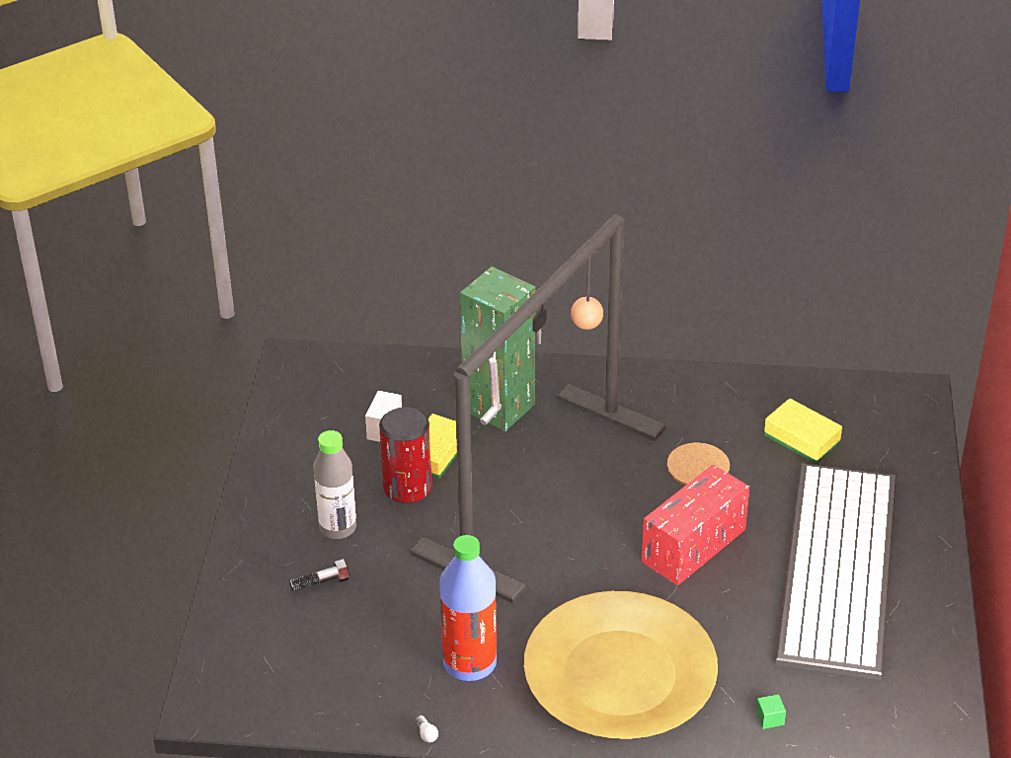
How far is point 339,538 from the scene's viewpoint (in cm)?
270.9

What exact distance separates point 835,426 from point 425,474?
0.571 meters

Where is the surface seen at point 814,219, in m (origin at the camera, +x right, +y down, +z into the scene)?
(0.655, -0.338, 4.352)

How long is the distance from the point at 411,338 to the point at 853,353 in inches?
34.30

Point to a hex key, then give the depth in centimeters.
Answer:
(494, 392), 252.7 centimeters

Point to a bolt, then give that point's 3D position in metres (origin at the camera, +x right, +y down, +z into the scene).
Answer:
[322,575], at (-0.235, 0.253, 2.634)

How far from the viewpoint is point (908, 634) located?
8.455 feet

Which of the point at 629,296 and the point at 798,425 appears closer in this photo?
the point at 798,425

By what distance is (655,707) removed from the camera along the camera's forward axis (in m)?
2.486

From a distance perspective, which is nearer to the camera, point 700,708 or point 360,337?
point 700,708

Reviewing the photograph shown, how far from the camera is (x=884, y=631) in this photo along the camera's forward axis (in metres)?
2.563

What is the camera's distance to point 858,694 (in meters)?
2.504

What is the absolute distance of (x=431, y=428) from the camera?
2823mm

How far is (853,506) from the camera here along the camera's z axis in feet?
8.936

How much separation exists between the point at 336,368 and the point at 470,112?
5.928ft

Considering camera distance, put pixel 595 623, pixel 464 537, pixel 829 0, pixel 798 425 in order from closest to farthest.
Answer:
pixel 464 537
pixel 595 623
pixel 798 425
pixel 829 0

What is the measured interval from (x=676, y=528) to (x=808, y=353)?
1485 mm

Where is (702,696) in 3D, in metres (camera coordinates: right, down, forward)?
(0.238, 0.383, 2.478)

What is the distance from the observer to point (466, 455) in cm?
251.3
